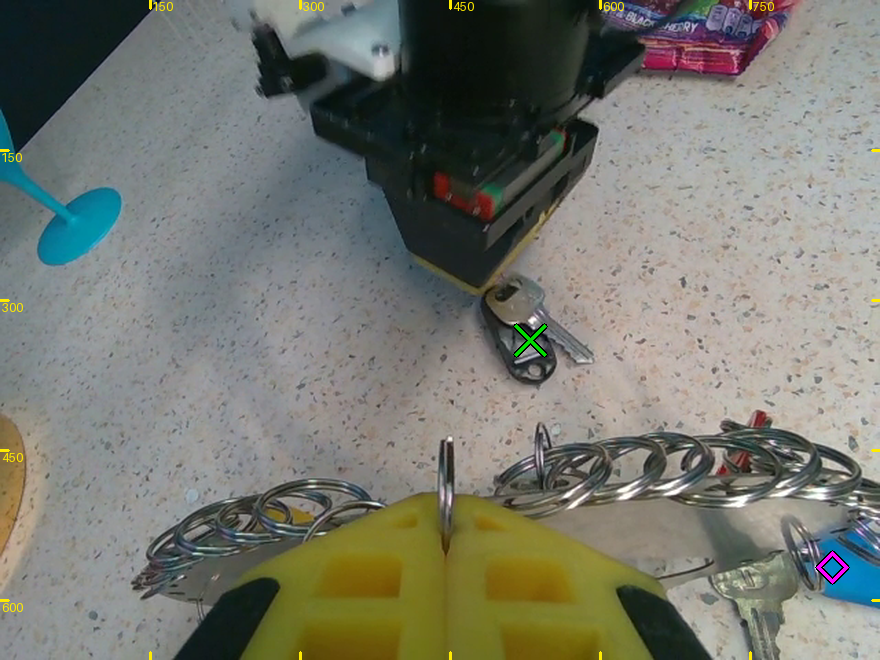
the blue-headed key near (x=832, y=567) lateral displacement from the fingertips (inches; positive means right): 4.6
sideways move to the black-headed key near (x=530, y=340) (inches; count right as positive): 1.4
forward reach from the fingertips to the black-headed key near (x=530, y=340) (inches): 5.5
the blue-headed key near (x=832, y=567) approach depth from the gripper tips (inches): 1.8
